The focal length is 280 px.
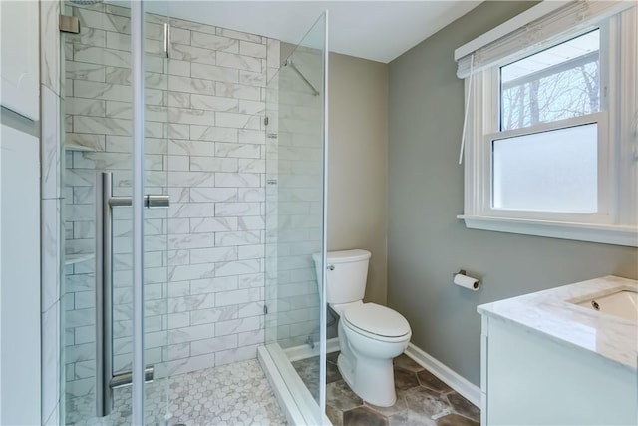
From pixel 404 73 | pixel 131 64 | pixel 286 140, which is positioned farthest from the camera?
pixel 404 73

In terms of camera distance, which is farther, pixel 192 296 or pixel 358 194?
pixel 358 194

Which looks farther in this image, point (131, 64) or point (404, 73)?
point (404, 73)

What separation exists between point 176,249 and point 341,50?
1.95m

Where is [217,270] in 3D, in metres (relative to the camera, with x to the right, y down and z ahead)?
(-0.72, 0.41, 1.99)

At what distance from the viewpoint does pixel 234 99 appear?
200 centimetres

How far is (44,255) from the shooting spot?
0.74 m

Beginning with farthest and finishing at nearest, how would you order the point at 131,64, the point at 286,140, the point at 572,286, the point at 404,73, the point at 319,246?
the point at 404,73, the point at 286,140, the point at 319,246, the point at 572,286, the point at 131,64

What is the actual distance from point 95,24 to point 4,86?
1.57 feet

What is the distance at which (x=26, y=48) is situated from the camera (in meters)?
0.66

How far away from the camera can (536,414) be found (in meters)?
0.72

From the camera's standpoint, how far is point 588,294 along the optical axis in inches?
37.7

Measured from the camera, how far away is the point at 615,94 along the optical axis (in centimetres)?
116

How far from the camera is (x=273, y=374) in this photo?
5.84 feet

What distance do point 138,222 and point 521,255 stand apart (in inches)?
67.4

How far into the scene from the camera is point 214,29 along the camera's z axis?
1938 mm

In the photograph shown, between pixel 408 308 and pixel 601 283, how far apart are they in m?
1.30

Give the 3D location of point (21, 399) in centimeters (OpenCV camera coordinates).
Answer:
(-68, 43, 63)

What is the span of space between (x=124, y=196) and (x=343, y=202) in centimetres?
173

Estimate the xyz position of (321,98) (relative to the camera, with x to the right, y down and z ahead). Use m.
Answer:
(0.01, -0.57, 1.38)

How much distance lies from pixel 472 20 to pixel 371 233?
1.60 m

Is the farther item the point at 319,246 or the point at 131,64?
the point at 319,246

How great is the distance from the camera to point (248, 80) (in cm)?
204
